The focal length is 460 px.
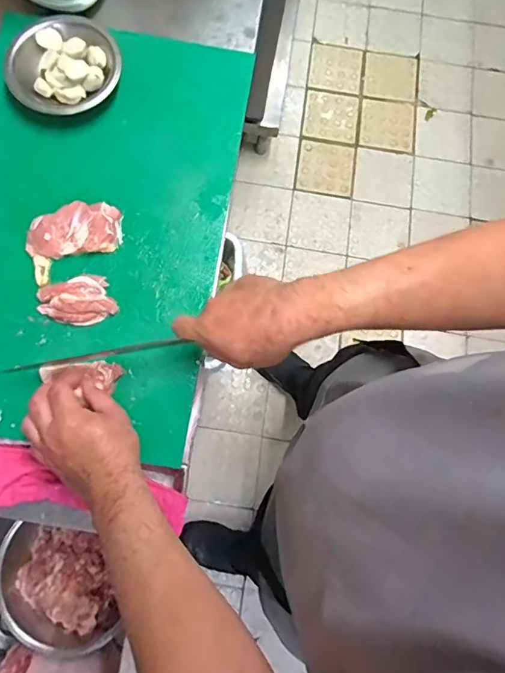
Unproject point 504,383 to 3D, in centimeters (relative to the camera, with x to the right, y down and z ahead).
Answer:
(13.6, 2.4, 26.5)

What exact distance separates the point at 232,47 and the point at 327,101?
1065mm

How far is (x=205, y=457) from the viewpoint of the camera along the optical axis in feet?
4.546

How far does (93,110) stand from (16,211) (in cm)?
17.3

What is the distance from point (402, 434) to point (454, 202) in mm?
1520

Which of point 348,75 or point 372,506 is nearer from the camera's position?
point 372,506

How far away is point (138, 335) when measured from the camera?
56.6cm

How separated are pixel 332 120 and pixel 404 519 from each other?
1.587m

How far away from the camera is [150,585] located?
1.270ft

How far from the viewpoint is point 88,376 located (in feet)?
1.789

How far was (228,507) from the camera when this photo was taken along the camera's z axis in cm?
139.3

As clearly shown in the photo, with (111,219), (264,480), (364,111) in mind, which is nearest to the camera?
(111,219)

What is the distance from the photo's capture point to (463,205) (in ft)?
5.258

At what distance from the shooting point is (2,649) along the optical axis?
2.769ft

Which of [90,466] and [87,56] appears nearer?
[90,466]

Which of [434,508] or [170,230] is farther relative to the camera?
[170,230]

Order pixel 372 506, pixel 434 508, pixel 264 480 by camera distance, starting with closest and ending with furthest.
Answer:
1. pixel 434 508
2. pixel 372 506
3. pixel 264 480

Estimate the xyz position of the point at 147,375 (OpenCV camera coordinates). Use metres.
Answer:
(-0.131, 0.045, 0.567)

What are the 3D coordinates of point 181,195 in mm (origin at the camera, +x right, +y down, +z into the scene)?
(-98, -195, 608)

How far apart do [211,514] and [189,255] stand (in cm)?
98.5

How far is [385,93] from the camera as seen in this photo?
1615mm

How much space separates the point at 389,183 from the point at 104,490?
1.448 m

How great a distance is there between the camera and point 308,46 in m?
1.602
